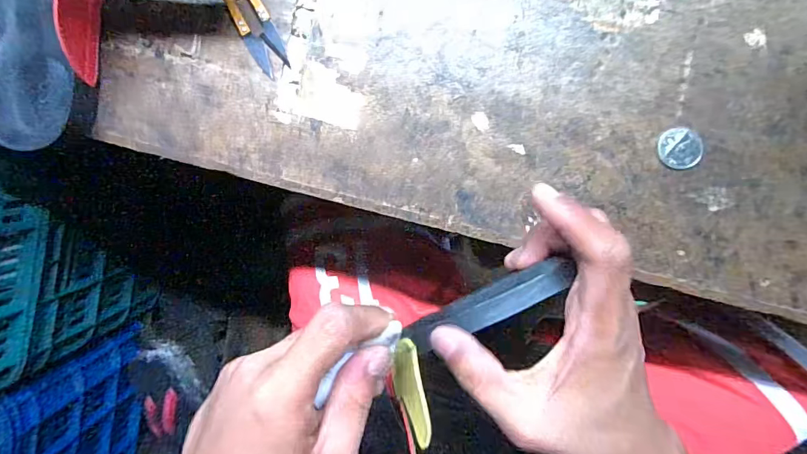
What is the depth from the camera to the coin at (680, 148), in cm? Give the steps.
Edges: (655, 148), (704, 148)
Physical span parallel to the image plane ≈ 2.9 cm
Span in pixels = 704 − 655 = 49 px
Focal length ≈ 440 px
Distance = focal length × physical span / span in pixels = 440 × 2.9 / 49 = 26.0 cm
